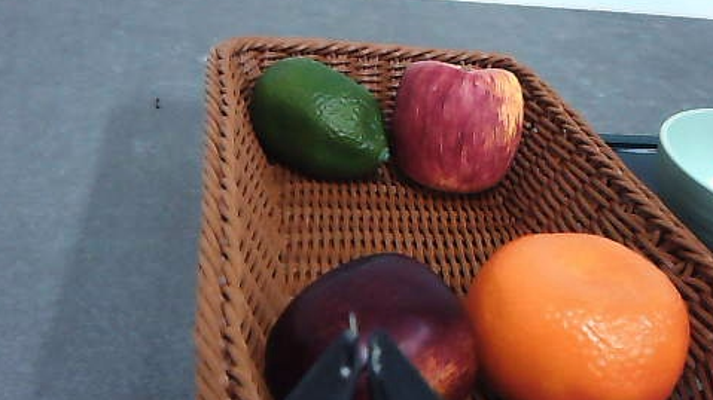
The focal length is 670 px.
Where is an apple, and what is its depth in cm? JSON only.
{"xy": [459, 125], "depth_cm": 33.9}
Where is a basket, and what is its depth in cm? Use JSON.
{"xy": [246, 266], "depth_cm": 23.7}
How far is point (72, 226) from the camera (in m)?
0.33
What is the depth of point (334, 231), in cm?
33.7
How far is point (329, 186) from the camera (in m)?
0.37
